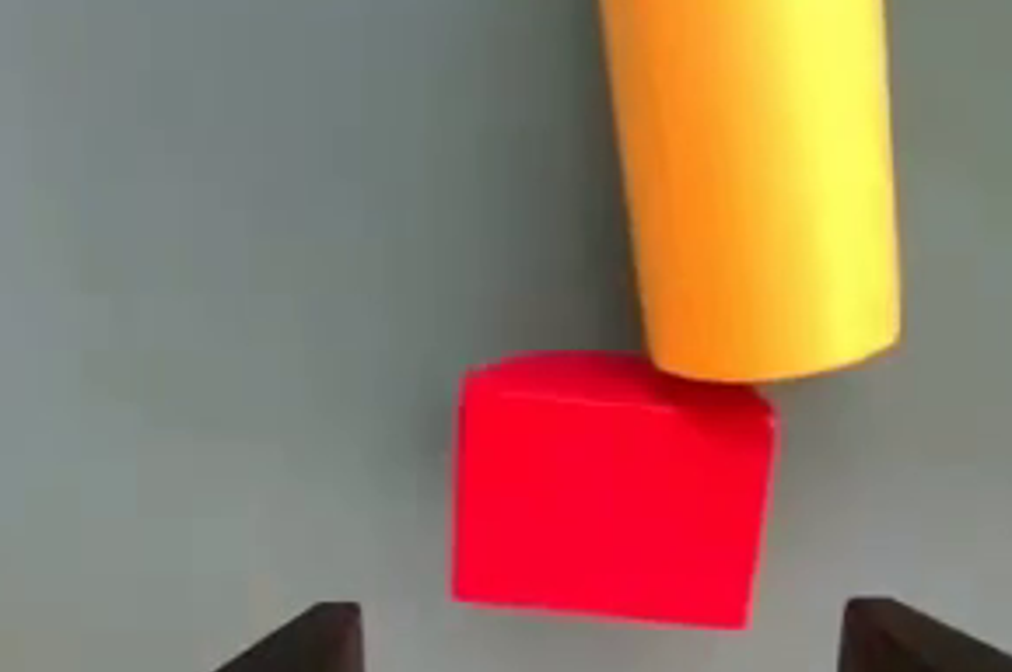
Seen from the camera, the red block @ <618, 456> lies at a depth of 14 centimeters.
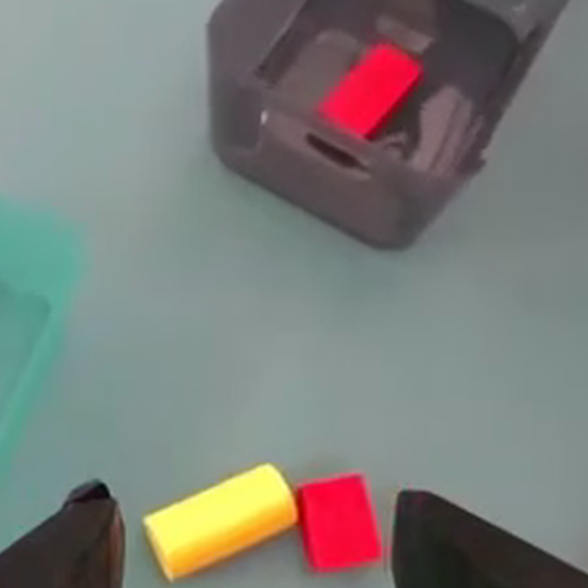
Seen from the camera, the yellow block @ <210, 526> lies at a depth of 36 centimeters.
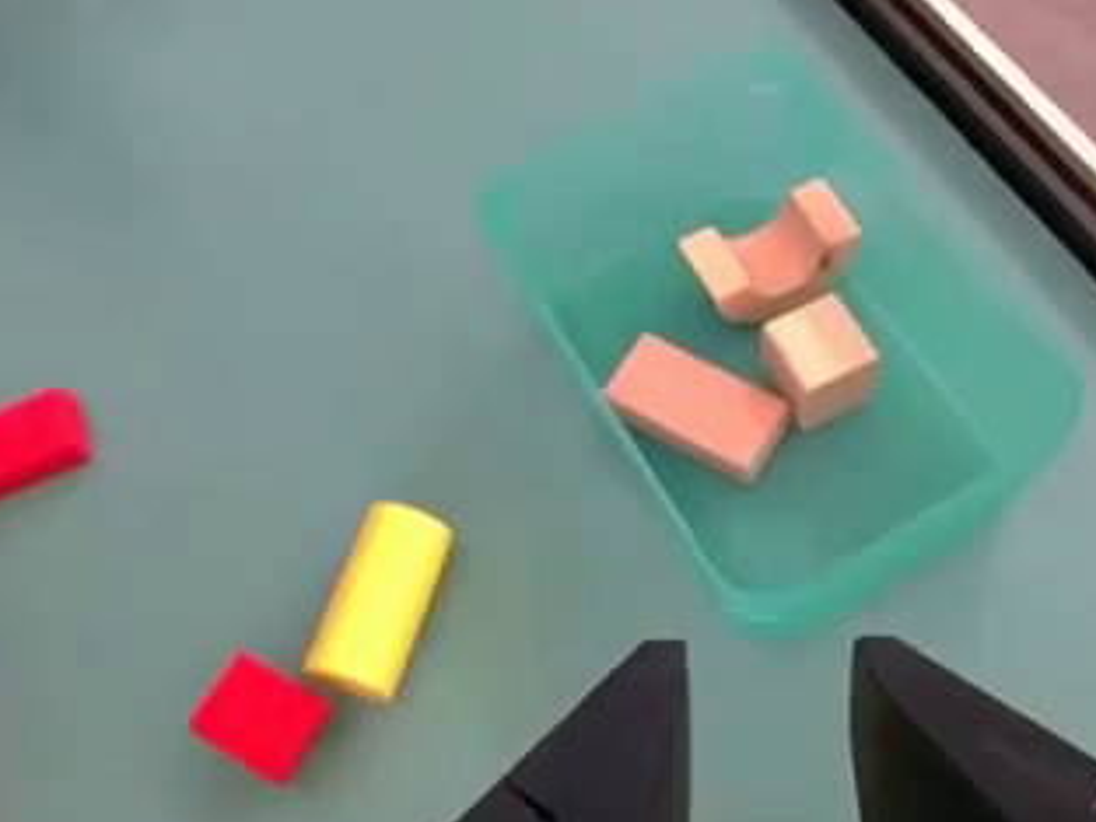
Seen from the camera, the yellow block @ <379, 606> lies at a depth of 37 centimeters.
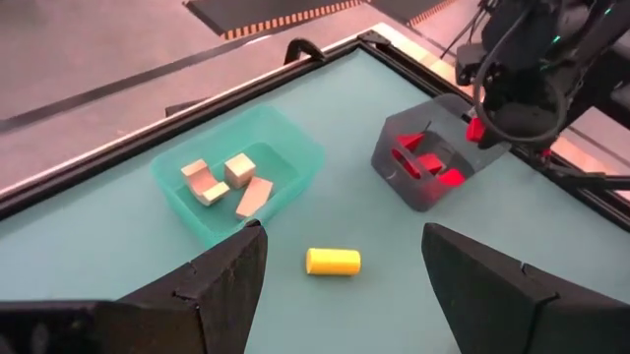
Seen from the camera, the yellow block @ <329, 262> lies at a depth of 37 centimeters.
